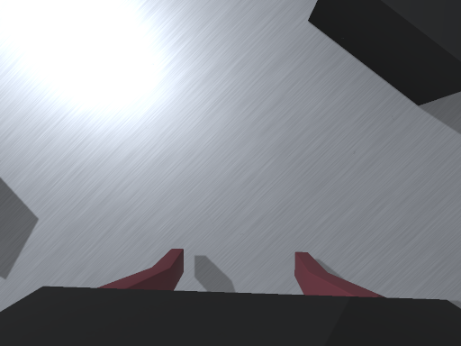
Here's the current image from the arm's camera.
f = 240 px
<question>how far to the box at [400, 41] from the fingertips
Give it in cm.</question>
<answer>14.9</answer>
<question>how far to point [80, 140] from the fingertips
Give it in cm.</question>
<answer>13.3</answer>
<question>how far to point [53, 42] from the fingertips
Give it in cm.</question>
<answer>18.9</answer>
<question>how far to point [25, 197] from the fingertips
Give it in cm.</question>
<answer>15.2</answer>
